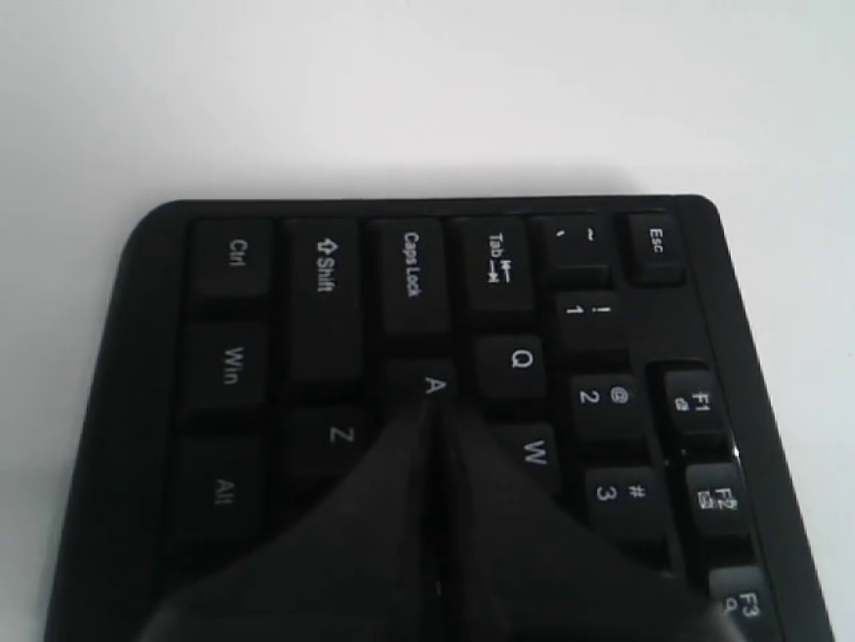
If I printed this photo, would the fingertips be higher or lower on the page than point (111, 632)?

higher

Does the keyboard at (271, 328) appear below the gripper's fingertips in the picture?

no

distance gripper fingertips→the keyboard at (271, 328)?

approximately 4.6 centimetres

